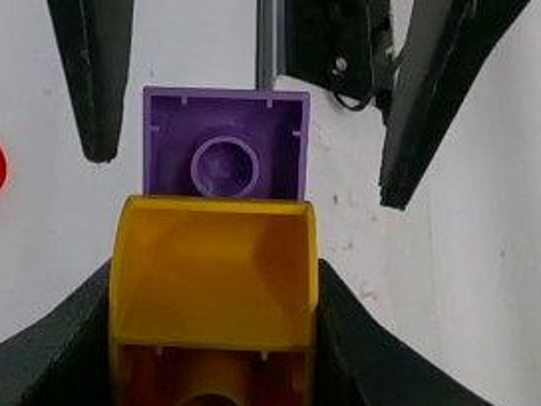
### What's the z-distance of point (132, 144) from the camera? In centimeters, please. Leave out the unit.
46.1

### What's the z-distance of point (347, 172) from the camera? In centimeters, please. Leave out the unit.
53.9

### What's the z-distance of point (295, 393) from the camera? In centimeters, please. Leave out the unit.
12.6

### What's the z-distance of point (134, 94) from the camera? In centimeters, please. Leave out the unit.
47.5

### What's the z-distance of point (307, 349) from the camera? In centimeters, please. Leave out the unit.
11.8

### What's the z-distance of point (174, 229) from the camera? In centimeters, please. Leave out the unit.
13.0

